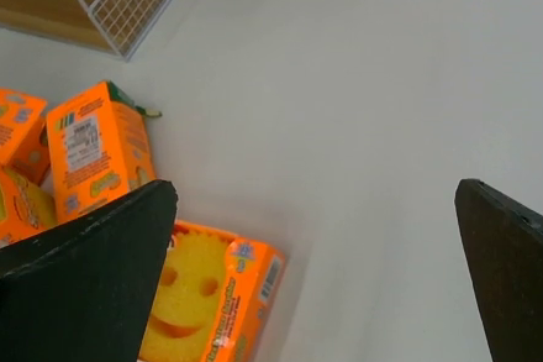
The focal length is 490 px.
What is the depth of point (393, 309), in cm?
37.4
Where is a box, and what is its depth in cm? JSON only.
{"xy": [98, 142], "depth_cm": 42.4}
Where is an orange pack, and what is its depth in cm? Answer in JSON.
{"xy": [8, 127], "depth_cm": 44.9}
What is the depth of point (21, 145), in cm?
44.1
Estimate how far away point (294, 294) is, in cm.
38.9
